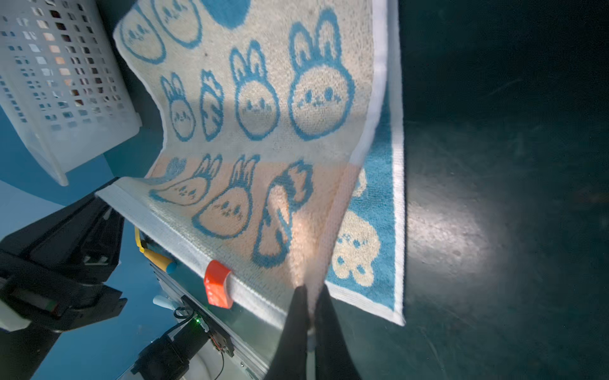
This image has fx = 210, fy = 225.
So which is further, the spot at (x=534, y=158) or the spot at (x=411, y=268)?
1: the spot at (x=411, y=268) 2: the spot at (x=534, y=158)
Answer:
1
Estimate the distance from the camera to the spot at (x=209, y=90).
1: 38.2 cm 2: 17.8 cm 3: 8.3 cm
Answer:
2
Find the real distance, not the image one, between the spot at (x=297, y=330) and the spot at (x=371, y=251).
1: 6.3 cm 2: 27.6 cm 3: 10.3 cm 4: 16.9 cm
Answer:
3
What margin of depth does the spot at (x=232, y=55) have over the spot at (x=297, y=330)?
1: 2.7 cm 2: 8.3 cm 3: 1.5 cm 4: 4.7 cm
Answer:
2
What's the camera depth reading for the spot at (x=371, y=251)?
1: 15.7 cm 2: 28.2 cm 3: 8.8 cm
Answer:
1
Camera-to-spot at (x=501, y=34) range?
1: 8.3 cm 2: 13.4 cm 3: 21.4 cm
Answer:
1
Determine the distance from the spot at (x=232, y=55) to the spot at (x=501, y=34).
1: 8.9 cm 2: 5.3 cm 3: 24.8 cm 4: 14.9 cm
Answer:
4
